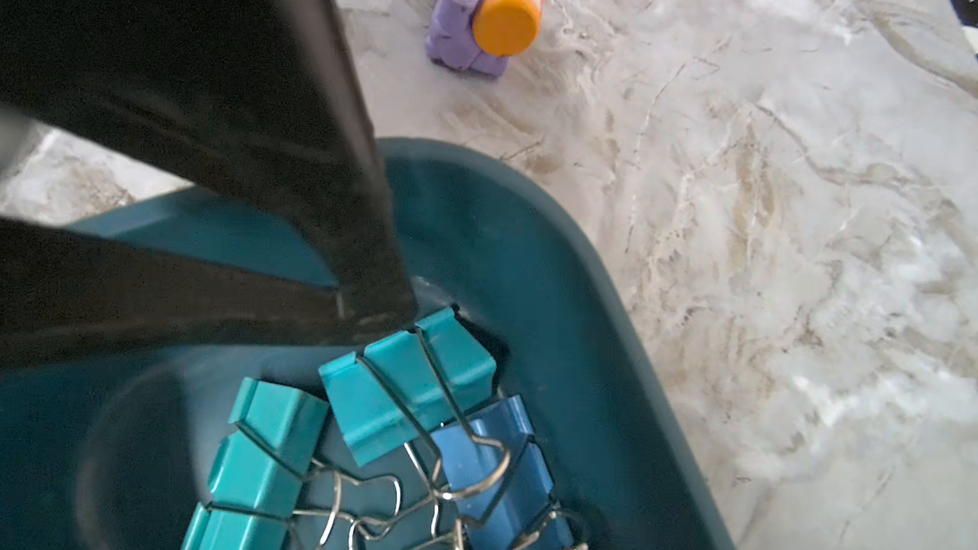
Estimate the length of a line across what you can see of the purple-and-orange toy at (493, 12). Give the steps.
Real span: about 3.9 cm
Opposite edges: (433, 10), (540, 14)
Span in pixels = sqrt((540 - 433)^2 + (14 - 10)^2) = 107 px
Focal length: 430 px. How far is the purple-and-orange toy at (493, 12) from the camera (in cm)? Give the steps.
Depth = focal length * real span / span in pixels = 430 * 3.9 / 107 = 15.7 cm
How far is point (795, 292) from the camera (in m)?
0.197
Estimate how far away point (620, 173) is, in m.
0.191
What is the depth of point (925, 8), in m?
0.254
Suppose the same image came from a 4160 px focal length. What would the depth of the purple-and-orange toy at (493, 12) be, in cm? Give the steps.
Depth = focal length * real span / span in pixels = 4160 * 3.9 / 107 = 151.6 cm
